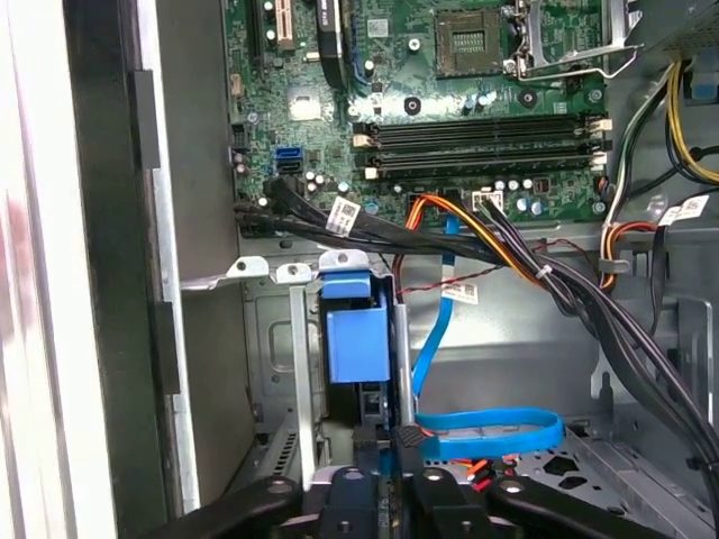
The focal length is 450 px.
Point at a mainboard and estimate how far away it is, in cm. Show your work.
Pixel: (378, 103)
Endpoints: (230, 111), (604, 111)
Size in pixels = 604 - 230 = 374 px
Actual size: about 24.4 cm
Distance from the camera = focal length * actual size / size in pixels = 450 * 24.4 / 374 = 29.4 cm
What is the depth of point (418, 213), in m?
0.261
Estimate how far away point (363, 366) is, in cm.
16.0
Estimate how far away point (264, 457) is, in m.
0.279
